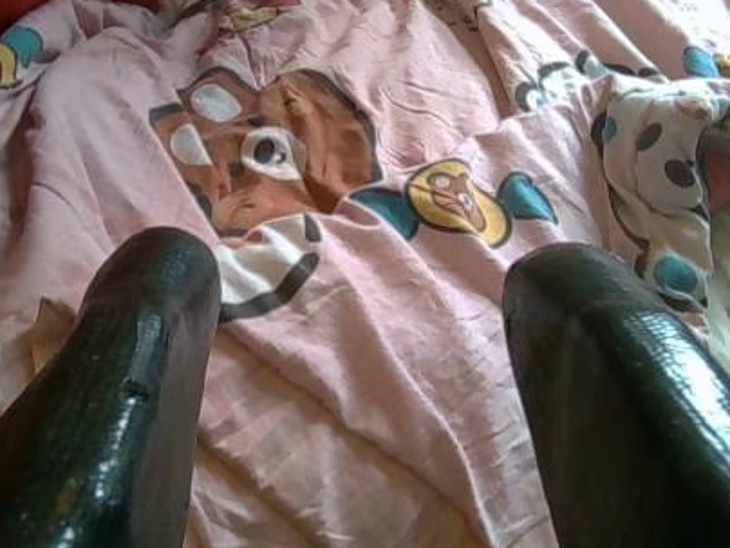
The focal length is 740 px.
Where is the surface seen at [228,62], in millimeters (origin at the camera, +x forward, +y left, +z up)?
(619, 121, 185)

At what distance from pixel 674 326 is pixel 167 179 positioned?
1.394 ft

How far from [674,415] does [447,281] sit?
378 millimetres

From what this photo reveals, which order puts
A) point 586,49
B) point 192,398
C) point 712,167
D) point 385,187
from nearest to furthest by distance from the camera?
point 192,398 < point 385,187 < point 712,167 < point 586,49

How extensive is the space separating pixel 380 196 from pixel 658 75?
0.368 m

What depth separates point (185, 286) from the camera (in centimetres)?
8.9

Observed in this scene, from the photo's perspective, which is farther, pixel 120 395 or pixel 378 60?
pixel 378 60

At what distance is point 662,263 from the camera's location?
1.659 feet

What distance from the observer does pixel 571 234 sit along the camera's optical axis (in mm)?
505

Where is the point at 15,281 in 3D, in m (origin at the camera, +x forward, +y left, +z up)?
(0.340, 0.171, -0.004)

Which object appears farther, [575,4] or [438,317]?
[575,4]

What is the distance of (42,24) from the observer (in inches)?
20.86

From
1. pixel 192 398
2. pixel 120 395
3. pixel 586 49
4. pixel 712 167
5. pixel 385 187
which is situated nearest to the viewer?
pixel 120 395

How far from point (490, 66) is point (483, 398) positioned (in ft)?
1.273

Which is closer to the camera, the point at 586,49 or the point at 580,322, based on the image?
the point at 580,322

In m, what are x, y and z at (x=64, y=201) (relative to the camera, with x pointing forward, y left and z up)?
(0.385, 0.166, 0.039)

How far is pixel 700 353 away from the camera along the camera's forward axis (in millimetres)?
70

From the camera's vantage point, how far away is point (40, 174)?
0.391m

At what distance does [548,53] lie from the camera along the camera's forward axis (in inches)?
27.82

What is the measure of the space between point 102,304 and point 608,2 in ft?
2.766

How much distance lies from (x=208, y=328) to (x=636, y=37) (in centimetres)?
77.7

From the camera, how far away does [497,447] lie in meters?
0.382

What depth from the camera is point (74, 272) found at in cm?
35.3
